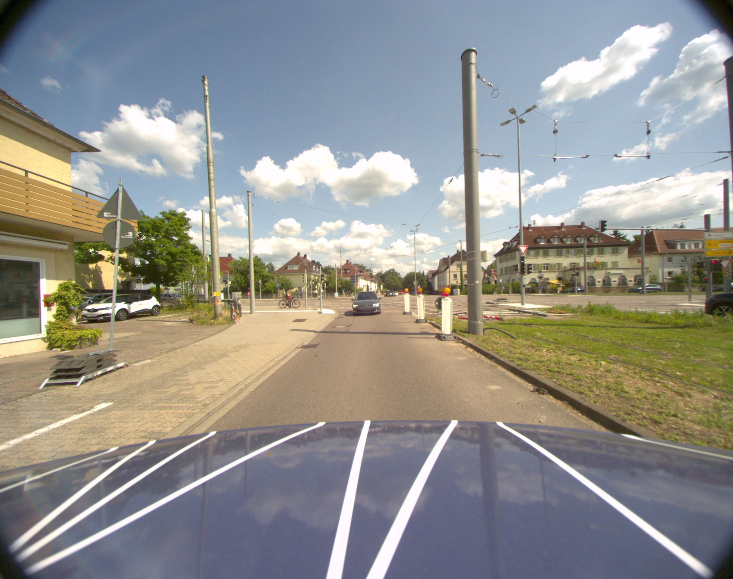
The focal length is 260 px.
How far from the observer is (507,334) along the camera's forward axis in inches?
347

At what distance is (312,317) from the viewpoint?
16.5 metres

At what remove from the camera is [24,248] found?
6.70 m

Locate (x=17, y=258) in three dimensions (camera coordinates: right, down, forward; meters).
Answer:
(-9.22, -0.90, 6.77)

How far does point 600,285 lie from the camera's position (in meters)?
51.9

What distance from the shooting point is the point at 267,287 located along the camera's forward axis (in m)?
63.0

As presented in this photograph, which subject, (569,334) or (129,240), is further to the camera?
(569,334)

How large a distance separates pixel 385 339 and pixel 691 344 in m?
8.18

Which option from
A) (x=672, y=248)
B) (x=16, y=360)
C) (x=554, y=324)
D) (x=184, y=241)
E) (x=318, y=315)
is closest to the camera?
(x=16, y=360)

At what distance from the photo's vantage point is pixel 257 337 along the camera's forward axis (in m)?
9.68

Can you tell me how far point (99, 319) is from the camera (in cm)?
1444

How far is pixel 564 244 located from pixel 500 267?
47.4ft

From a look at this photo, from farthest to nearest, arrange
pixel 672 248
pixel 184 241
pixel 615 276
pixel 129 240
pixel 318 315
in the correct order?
1. pixel 672 248
2. pixel 615 276
3. pixel 184 241
4. pixel 318 315
5. pixel 129 240

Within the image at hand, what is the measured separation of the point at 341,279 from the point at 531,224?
48177 mm

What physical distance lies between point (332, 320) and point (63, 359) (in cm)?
995

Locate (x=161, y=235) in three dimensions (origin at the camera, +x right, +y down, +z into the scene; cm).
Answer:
(-1554, -426, 1933)

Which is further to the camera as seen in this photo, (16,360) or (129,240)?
(16,360)

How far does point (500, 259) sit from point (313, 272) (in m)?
48.7

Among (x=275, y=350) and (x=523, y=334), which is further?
(x=523, y=334)

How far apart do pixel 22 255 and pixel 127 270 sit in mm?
15384

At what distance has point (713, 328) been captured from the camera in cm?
809

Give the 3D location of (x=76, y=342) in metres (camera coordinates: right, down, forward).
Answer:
(-8.36, 1.44, 7.38)

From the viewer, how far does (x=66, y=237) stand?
24.9 feet
